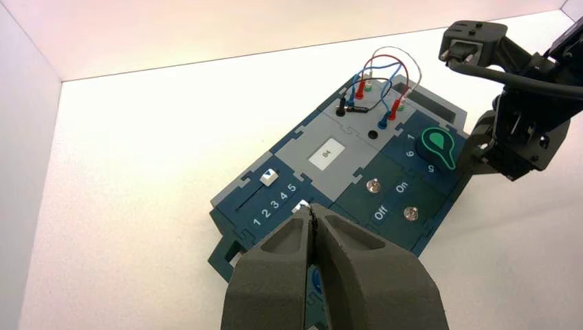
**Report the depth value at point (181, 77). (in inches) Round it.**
Around 23 inches.

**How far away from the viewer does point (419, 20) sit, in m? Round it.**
Around 0.64 metres.

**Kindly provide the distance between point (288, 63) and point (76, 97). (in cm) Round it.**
Around 41 centimetres.

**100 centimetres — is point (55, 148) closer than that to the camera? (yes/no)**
Yes.

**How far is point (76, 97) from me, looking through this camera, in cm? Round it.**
Around 55 centimetres.

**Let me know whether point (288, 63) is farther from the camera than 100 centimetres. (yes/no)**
No.

